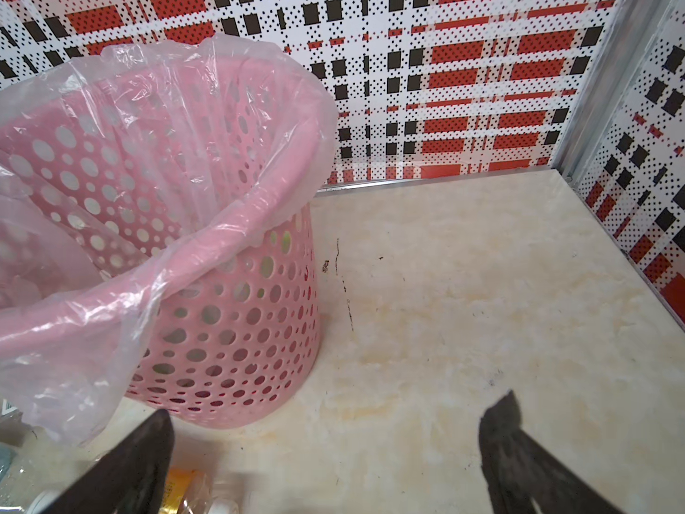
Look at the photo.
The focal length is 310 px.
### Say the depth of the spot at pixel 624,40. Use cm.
41.4 centimeters.

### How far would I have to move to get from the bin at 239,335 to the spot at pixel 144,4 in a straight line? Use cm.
42.3 centimeters.

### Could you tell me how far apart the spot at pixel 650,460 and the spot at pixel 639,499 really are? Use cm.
3.5 centimeters.

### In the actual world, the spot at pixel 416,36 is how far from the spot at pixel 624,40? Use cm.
25.4 centimeters.

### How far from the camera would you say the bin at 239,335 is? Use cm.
20.2 centimeters.

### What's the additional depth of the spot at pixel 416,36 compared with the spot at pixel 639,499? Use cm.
14.2 centimeters.

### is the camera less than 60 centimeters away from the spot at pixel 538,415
Yes.

